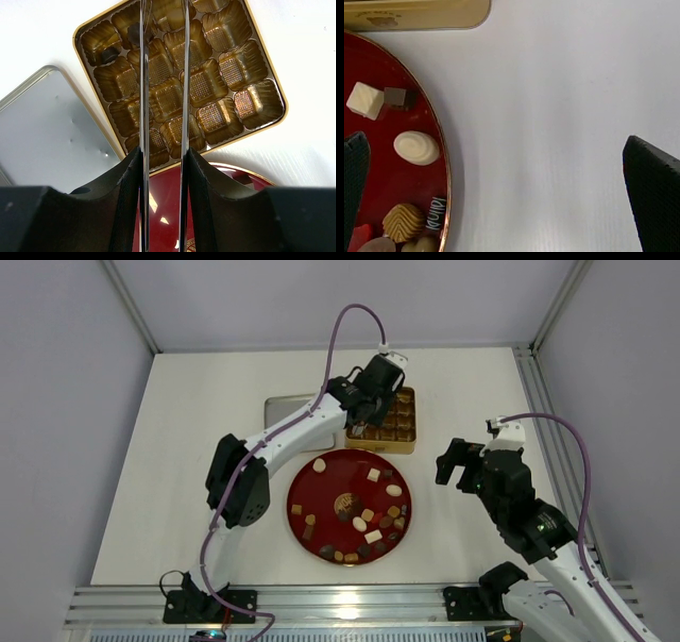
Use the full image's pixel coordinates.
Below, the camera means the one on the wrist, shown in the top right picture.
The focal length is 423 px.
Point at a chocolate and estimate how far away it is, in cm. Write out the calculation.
Location: (415, 147)
Edges: (412, 164), (420, 132)
Size in pixels = √((420 − 412)² + (164 − 132)²) = 33 px
Real size ≈ 2.6 cm
Distance = focal length × real size / size in pixels = 423 × 2.6 / 33 = 33.3 cm
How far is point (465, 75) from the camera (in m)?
0.365
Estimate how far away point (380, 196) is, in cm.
35.1
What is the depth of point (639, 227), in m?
0.133
